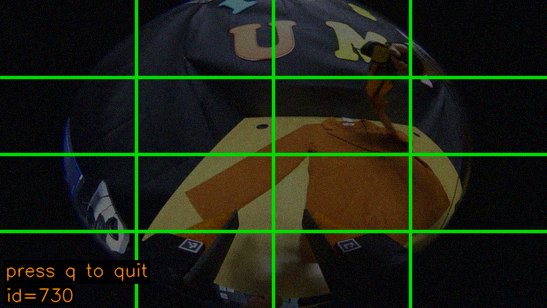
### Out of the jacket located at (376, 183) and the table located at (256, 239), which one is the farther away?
The jacket.

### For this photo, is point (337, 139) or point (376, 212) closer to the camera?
Point (376, 212).

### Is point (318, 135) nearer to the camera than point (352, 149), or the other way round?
Point (352, 149).

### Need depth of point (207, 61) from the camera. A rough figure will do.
~0.45 m.

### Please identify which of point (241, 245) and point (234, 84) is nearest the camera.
Point (241, 245).

